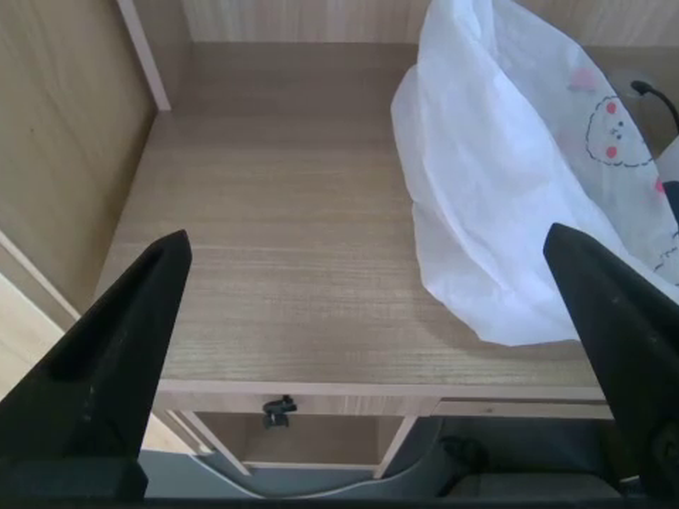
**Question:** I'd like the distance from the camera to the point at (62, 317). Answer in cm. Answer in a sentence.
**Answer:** From the look of it, the point at (62, 317) is 44.0 cm from the camera.

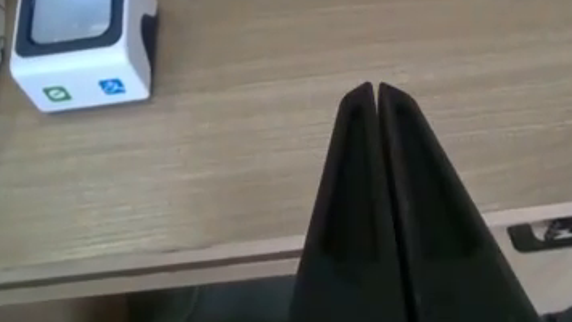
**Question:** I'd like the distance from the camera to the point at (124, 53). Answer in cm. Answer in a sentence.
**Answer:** From the look of it, the point at (124, 53) is 39.3 cm from the camera.

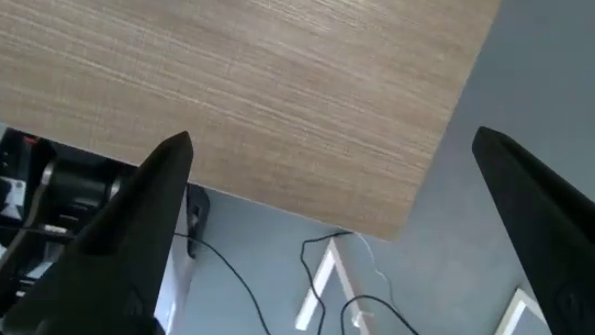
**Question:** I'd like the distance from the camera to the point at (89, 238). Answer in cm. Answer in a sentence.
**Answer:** From the look of it, the point at (89, 238) is 7.8 cm from the camera.

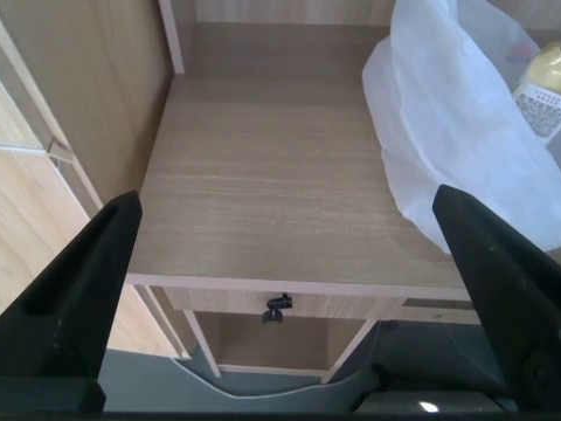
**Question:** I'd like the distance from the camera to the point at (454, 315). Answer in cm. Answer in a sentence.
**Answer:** From the look of it, the point at (454, 315) is 51.6 cm from the camera.

